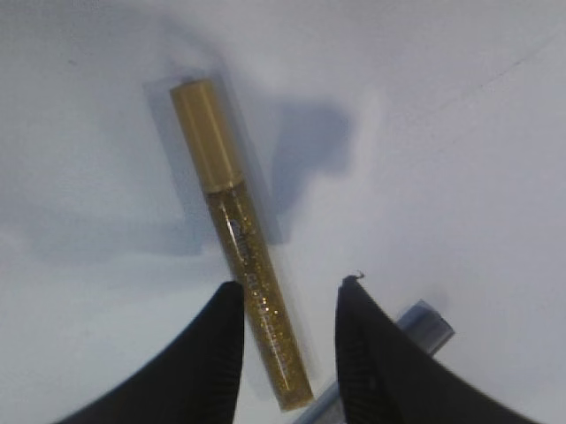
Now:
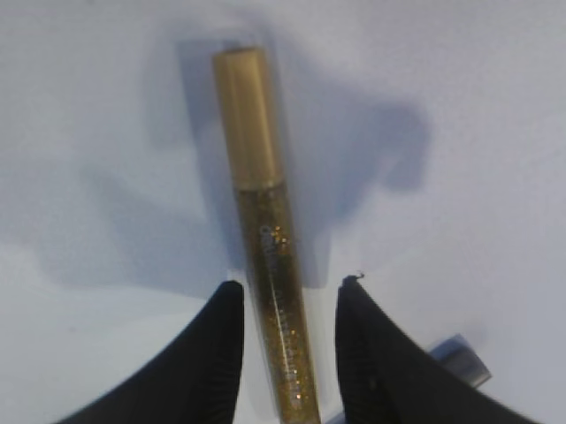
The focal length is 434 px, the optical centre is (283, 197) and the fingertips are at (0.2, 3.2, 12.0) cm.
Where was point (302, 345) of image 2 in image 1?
[281, 321]
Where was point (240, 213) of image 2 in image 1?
[210, 212]
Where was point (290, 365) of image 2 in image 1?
[274, 339]
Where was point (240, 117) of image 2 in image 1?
[198, 134]
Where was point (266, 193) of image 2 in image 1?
[229, 193]
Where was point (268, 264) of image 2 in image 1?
[240, 252]
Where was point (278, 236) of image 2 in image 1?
[244, 227]
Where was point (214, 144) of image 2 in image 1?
[182, 160]
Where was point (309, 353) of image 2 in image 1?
[290, 327]
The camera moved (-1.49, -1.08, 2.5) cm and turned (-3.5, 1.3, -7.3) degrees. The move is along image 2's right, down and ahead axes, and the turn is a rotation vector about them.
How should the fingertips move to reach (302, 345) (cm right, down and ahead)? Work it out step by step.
Same point in image 1: (281, 321)
Lens distortion: small
Corrected for the turn = (281, 321) rotated by (3.5, -1.3, 7.3) degrees = (257, 291)
Shift in y = 291 - 345 = -54 px
Pixels from centre = 291 - 197 = 94 px
Depth = (focal length * move down - pixels from centre * move ahead) / shift = (434 * (-1.08) - 94 * 2.5) / (-54) = (-468.72 - 235) / (-54) = -703.72 / (-54) = 13.0 cm
Right of the camera = (x - centre x) * depth / focal length = (302 - 283) * 13.0 / 434 = 0.6 cm
Down from the camera = (y - centre y) * depth / focal length = (345 - 197) * 13.0 / 434 = 4.4 cm
Offset = (right, down, depth) - fingertips = (0.6, 4.4, 13.0) - (0.2, 3.2, 12.0) = (0.4, 1.2, 1.0) cm
Is that point where the fingertips would close? maybe
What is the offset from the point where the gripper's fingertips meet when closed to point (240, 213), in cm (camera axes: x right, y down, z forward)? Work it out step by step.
Same point in image 1: (210, 212)
Lens distortion: small
Corrected for the turn = (210, 212) rotated by (3.5, -1.3, 7.3) degrees = (200, 175)
Shift in x = 200 - 240 = -40 px
Pixels from centre = 200 - 283 = -83 px
Depth = (focal length * move right - pixels from centre * move ahead) / shift = (434 * (-1.49) - (-83) * 2.5) / (-40) = (-646.66 - (-207.5)) / (-40) = -439.16 / (-40) = 11.0 cm
Right of the camera = (x - centre x) * depth / focal length = (240 - 283) * 11.0 / 434 = -1.1 cm
Down from the camera = (y - centre y) * depth / focal length = (213 - 197) * 11.0 / 434 = 0.4 cm
Offset = (right, down, depth) - fingertips = (-1.1, 0.4, 11.0) - (0.2, 3.2, 12.0) = (-1.3, -2.8, -1.0) cm
Is that point where the fingertips would close? no
